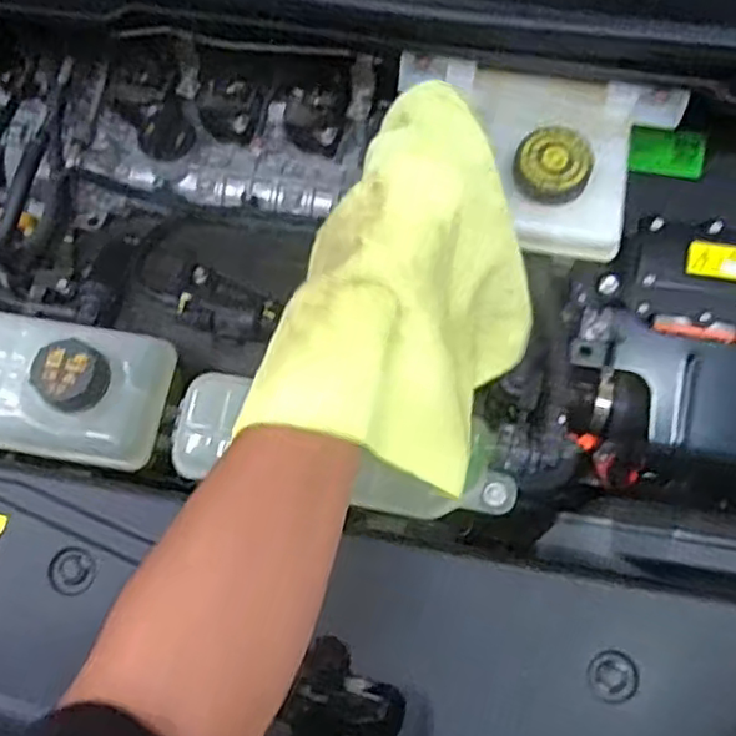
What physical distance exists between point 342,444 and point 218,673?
0.119 m

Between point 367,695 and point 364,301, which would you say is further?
point 367,695

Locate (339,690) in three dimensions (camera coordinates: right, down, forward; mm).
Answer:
(-18, 208, 495)

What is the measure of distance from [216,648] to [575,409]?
441 millimetres

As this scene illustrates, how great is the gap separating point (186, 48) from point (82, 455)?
0.407m

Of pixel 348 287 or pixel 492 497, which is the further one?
pixel 492 497

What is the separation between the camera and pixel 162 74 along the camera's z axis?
752mm

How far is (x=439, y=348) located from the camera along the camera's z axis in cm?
43.4

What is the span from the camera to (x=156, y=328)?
71.6cm

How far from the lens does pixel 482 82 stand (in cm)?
56.1

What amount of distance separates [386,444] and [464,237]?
0.413 feet

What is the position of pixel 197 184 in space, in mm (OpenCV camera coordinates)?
(-165, -179, 745)

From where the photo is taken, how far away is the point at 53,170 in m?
0.695

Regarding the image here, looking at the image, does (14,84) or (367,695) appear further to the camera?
(14,84)

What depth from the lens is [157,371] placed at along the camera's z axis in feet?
2.045

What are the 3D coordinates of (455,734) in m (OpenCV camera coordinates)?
(0.057, 0.238, 0.498)

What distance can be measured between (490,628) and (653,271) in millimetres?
322

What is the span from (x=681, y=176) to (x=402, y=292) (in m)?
0.377

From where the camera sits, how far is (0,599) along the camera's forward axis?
51.7cm

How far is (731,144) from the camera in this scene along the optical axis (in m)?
0.658

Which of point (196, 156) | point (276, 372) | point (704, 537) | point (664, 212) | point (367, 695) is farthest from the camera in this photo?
point (196, 156)

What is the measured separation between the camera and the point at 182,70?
75.3 cm

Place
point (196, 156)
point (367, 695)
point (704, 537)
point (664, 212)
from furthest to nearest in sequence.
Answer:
point (196, 156) > point (664, 212) > point (704, 537) > point (367, 695)
